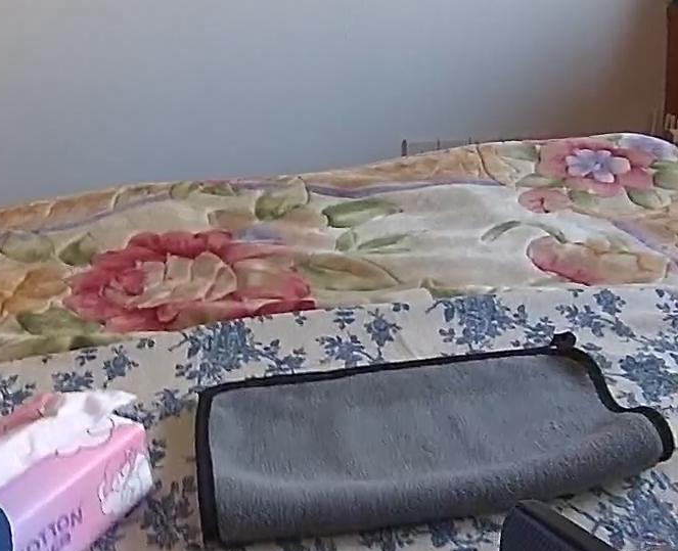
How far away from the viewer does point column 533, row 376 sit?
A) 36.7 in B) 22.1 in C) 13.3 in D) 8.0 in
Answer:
B
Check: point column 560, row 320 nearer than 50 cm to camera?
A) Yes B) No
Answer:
B
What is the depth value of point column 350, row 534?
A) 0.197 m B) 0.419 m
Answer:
B
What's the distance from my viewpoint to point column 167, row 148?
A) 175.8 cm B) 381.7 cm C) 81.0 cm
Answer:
A
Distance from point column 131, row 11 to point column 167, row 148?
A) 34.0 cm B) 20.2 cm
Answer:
A
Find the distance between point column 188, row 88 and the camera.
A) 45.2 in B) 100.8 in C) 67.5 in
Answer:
C
